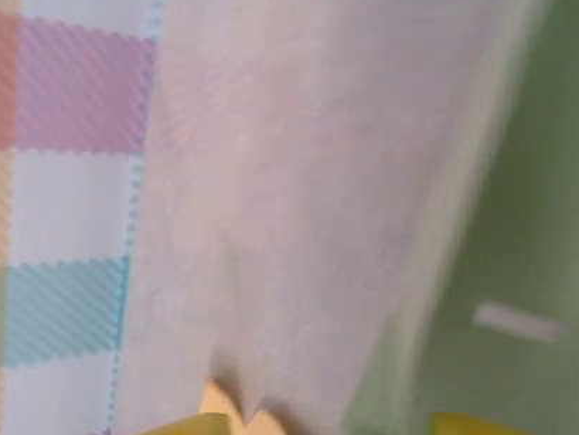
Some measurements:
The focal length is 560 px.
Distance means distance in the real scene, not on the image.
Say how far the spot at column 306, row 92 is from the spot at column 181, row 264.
158 millimeters

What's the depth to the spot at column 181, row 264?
371 millimeters

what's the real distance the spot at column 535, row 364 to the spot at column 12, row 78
357 millimeters

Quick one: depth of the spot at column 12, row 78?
375 millimeters

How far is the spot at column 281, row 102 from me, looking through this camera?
285 millimeters

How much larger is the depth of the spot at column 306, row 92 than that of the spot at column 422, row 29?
54 millimeters

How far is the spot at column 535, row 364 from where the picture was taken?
177 millimeters

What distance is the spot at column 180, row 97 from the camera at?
365 millimeters

